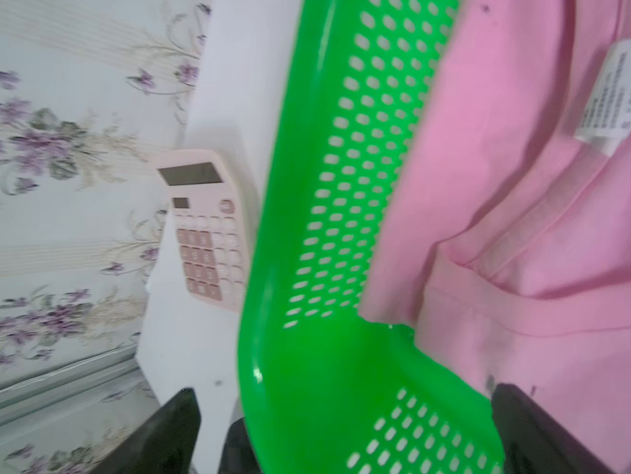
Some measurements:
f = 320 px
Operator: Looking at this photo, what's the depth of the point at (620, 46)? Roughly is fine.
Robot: Approximately 10 centimetres
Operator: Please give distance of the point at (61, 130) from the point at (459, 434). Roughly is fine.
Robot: Approximately 41 centimetres
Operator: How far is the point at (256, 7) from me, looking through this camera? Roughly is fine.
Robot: Approximately 27 centimetres
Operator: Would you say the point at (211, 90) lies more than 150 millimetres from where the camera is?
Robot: Yes
